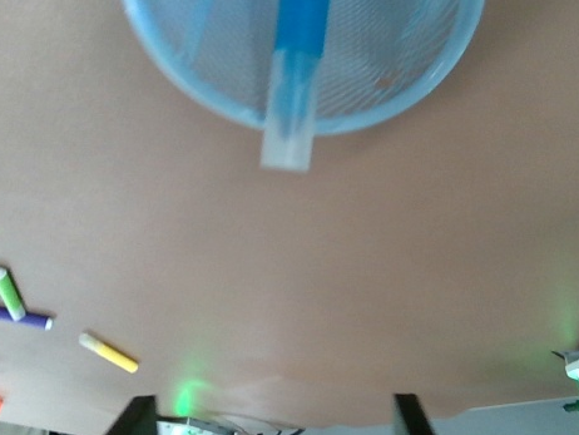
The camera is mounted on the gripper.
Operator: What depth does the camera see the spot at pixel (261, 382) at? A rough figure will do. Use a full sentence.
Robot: Relative to the camera, the spot at pixel (261, 382) sits at a depth of 31 inches.
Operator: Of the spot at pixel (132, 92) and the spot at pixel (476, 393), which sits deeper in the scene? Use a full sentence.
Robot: Between the spot at pixel (476, 393) and the spot at pixel (132, 92), the one that lies farther from the camera is the spot at pixel (476, 393).
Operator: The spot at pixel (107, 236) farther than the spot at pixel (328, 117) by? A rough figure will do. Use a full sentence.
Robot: Relative to the camera, the spot at pixel (107, 236) is deeper than the spot at pixel (328, 117) by 11 inches.
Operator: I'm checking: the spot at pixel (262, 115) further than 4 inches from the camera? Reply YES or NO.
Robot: YES
